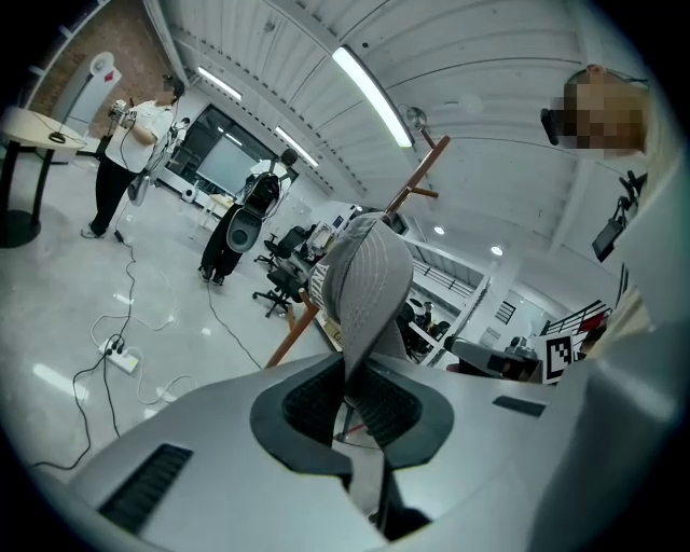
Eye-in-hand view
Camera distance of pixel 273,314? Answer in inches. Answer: 82.6 in
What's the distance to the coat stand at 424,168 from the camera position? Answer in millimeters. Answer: 465 mm
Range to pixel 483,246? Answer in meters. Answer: 2.536 m
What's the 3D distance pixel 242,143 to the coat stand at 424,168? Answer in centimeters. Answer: 560.8 cm
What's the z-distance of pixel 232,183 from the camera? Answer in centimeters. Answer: 387.4 cm
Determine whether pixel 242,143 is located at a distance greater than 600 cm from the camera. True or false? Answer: False
